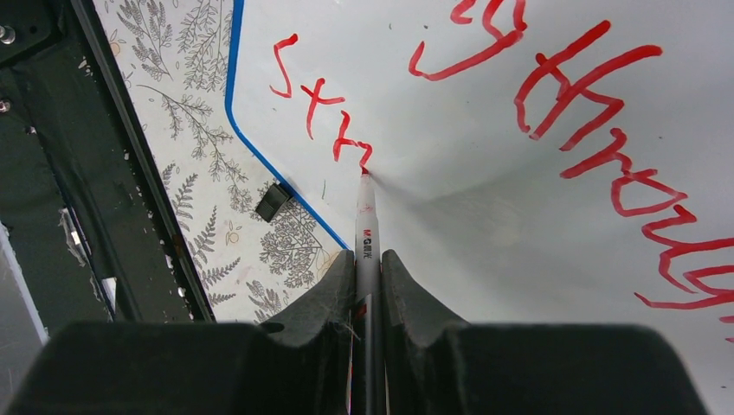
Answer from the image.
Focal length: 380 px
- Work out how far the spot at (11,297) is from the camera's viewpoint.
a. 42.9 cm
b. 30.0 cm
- b
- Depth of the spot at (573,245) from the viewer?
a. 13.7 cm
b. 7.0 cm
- a
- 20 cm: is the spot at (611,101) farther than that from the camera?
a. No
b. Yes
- a
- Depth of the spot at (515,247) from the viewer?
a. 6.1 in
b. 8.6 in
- a
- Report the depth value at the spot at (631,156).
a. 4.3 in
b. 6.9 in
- a
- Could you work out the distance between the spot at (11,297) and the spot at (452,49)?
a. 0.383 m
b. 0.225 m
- a
